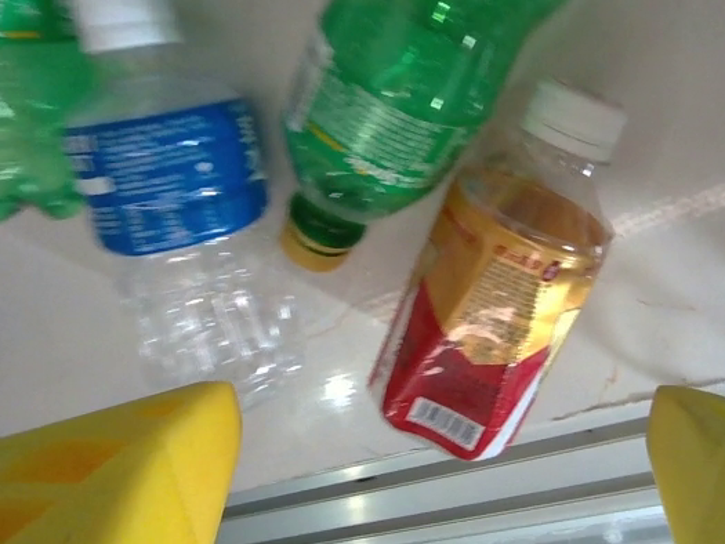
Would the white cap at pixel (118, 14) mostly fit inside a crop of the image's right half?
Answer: no
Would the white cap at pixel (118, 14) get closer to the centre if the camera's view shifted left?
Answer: yes
